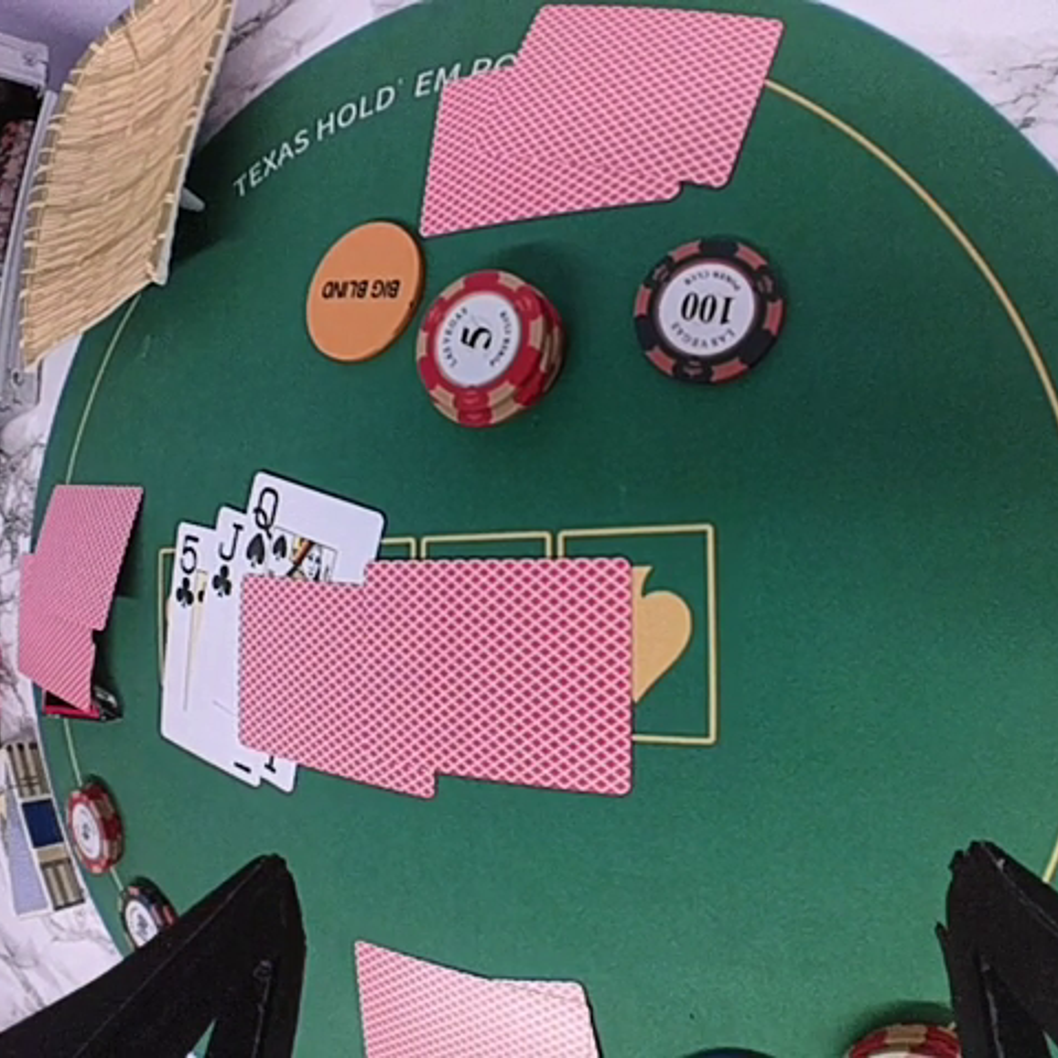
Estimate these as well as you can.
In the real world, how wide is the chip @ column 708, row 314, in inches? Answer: Approx. 1.6 in
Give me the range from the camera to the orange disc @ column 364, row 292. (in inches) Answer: Approx. 9.3 in
